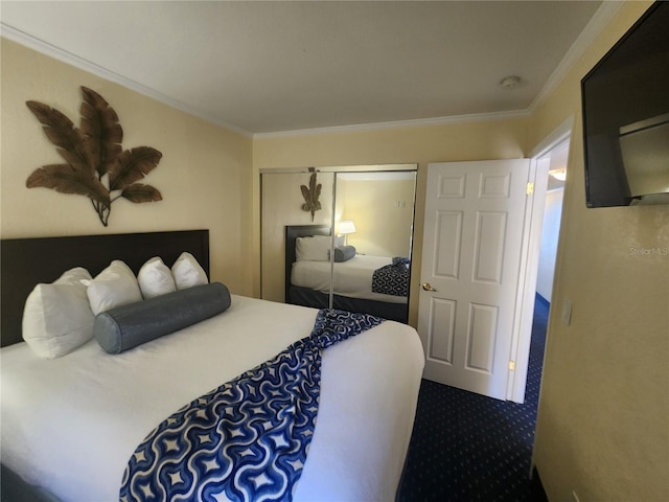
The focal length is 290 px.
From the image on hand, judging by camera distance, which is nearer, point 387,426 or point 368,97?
point 387,426

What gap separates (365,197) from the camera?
292 centimetres

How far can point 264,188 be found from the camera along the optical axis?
333 centimetres

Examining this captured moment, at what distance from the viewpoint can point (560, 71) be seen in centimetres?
167

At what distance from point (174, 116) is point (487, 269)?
2914mm

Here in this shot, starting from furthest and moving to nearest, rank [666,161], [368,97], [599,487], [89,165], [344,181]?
[344,181] → [368,97] → [89,165] → [599,487] → [666,161]

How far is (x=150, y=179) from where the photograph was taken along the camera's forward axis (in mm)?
2215

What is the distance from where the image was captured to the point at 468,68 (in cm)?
174

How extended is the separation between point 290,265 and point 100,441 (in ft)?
7.90

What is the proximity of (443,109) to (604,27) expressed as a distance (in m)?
1.17

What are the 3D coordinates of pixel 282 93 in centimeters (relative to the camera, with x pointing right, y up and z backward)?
(-39, 119, -216)

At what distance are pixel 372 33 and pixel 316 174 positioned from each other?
170cm

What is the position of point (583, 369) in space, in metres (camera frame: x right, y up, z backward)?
(1.08, -0.51, -1.24)

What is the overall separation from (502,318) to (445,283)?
0.52 metres

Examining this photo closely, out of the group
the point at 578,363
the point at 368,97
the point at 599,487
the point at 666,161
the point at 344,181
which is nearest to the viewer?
the point at 666,161

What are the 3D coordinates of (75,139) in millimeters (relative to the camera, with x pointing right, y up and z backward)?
(-1601, 689, -1767)

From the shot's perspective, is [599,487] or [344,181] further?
[344,181]

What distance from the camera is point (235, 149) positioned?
304 cm

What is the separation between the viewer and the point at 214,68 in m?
1.82

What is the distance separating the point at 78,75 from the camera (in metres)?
1.77

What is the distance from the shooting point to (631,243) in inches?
38.8

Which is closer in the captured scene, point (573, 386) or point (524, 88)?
point (573, 386)

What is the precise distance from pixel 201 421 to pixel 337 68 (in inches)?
77.1
